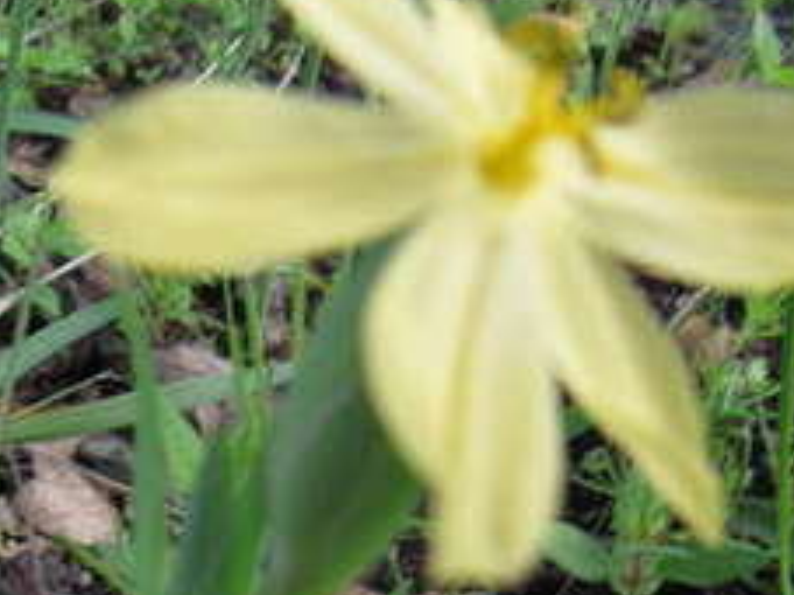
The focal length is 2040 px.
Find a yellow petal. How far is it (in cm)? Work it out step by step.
Location: (243, 176)
Edges: (54, 183), (452, 169)
Size in the image = √((452 - 54)² + (183 - 169)²) = 398 px
Physical size ≈ 3.4 cm
Depth = focal length · physical size / size in the image = 2040 · 3.4 / 398 = 17.4 cm
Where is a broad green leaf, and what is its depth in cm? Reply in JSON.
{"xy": [330, 463], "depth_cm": 19.1}
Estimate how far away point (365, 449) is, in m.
0.19
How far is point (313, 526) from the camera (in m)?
0.19
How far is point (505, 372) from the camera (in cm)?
17.6
